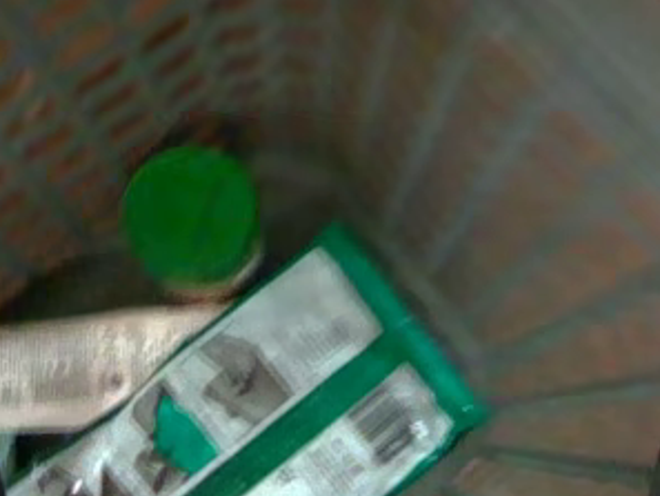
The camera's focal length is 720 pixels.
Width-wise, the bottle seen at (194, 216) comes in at 6.9 cm.
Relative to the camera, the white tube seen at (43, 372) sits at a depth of 36.5 cm.
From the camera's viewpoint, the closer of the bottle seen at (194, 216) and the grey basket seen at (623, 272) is the grey basket.
